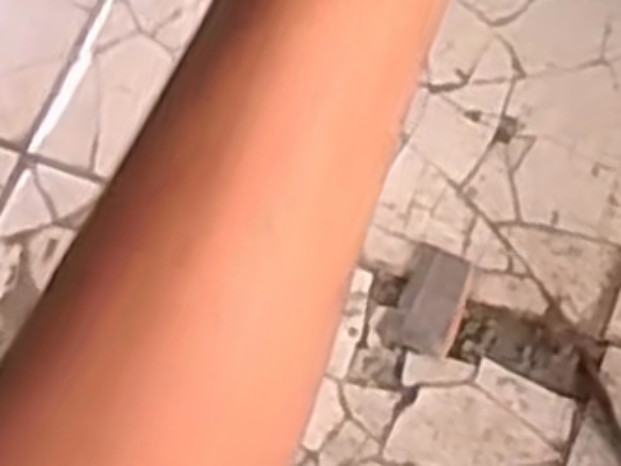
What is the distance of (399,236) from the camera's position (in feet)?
2.589

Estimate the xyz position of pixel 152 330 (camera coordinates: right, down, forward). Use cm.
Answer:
(-3.3, 2.1, 27.8)

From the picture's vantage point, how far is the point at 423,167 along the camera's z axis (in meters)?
0.804

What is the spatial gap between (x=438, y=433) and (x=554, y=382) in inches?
2.86

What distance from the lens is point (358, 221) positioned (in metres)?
0.298

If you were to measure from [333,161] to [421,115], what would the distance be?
1.760ft

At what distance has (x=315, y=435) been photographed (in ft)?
2.459

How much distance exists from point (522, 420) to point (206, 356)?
0.476 metres

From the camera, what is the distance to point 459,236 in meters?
0.782

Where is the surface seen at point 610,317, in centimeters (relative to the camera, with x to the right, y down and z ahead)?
(17.5, 4.9, 74.0)

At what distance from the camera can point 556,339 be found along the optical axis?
2.432 feet

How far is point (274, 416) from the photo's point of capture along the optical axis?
296 millimetres

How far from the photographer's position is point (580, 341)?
29.03 inches

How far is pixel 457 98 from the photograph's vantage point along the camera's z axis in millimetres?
813

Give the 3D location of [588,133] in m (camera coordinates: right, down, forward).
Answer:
(0.171, -0.061, 0.787)
